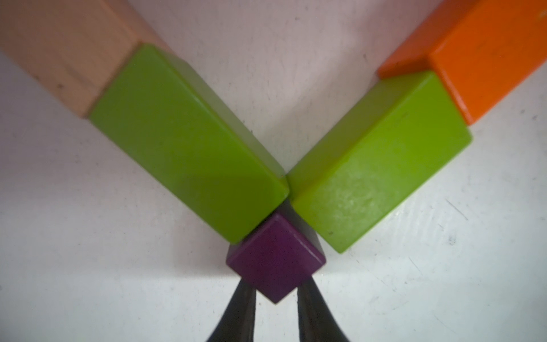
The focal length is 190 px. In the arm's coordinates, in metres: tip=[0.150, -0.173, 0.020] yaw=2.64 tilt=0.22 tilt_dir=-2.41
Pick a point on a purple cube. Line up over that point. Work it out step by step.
Purple cube: pixel (275, 257)
Spot straight below the gripper: (274, 276)
Offset right in the picture ≈ -0.001 m
Offset up in the picture ≈ 0.022 m
Picture right, in the arm's axes = (cos(yaw), sin(yaw)) = (cos(2.64), sin(2.64)) = (-0.877, 0.481)
Picture up, in the arm's axes = (-sin(yaw), cos(yaw)) = (-0.481, -0.877)
Move = offset right * picture right + offset up * picture up = -0.001 * (-0.877, 0.481) + 0.022 * (-0.481, -0.877) = (-0.010, -0.020) m
New position = tip + move = (0.150, -0.173) + (-0.010, -0.020) = (0.140, -0.193) m
Length of the move = sqrt((-0.010)^2 + (-0.020)^2) = 0.022 m
Lined up to begin with (within 0.02 m)? 0.022 >= 0.02, so no
